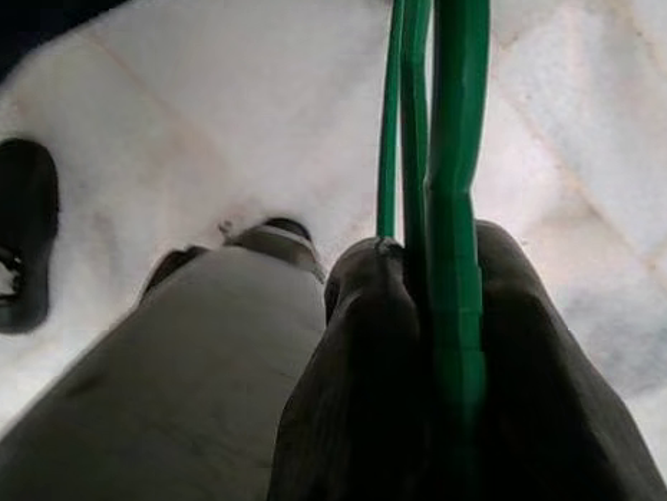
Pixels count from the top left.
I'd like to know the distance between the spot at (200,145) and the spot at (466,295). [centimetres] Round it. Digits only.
56
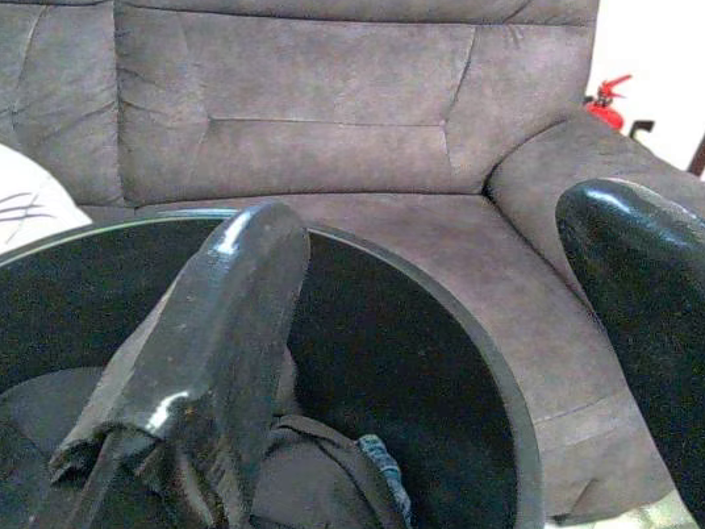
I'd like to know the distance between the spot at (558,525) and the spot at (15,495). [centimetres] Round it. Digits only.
95
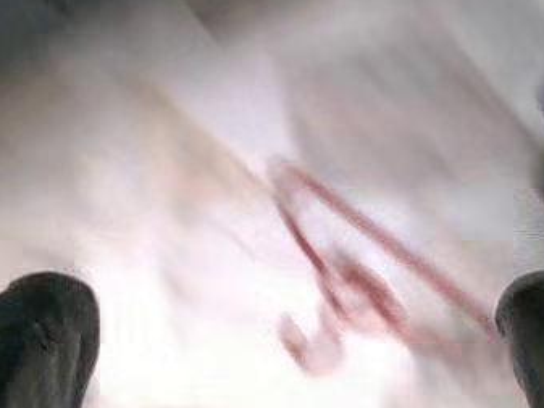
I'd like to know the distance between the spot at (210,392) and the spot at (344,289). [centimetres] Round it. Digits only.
20
